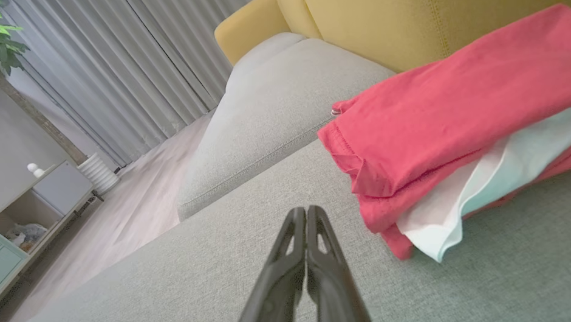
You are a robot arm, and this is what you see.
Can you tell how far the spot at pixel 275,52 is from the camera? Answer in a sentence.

The camera is 168.4 cm from the spot at pixel 275,52.

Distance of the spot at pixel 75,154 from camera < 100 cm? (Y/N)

N

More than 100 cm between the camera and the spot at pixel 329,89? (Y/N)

N

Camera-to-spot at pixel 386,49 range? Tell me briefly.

Depth: 68.9 cm.

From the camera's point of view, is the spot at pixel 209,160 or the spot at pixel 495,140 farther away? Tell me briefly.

the spot at pixel 209,160

